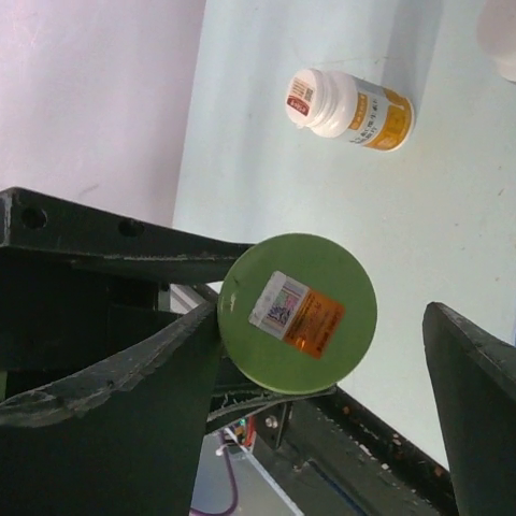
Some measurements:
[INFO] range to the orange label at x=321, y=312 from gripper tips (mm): 9
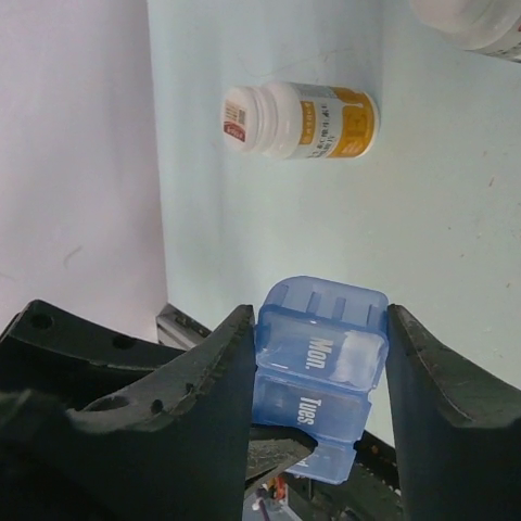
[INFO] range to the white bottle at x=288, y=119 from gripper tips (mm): 173
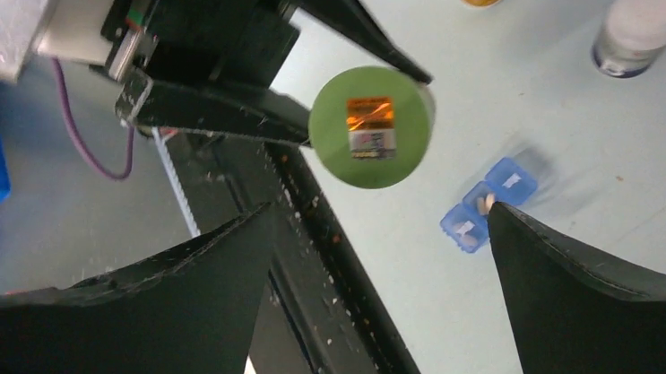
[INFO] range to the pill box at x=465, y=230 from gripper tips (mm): 204
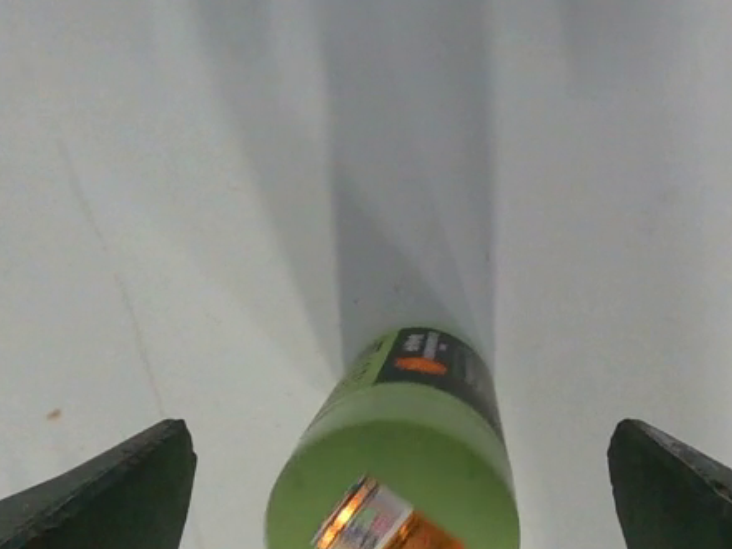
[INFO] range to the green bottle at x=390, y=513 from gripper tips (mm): 20
